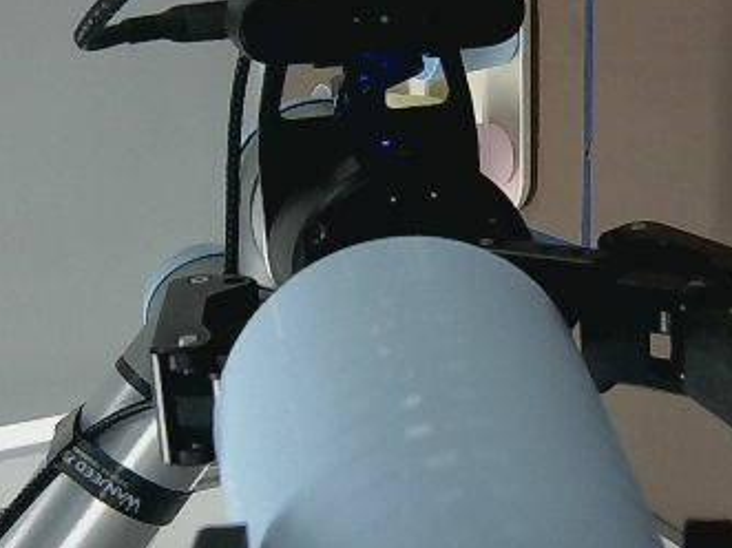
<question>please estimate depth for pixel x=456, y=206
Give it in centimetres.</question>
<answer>roughly 31.6 centimetres</answer>
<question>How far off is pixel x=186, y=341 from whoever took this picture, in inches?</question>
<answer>roughly 10.8 inches</answer>
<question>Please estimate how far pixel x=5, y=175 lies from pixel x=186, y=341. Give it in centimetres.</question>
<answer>roughly 189.4 centimetres</answer>
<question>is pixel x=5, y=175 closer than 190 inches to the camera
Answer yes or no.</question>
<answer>yes</answer>
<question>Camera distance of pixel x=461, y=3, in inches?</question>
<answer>roughly 12.2 inches</answer>
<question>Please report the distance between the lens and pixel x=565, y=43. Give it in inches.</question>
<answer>roughly 31.8 inches</answer>
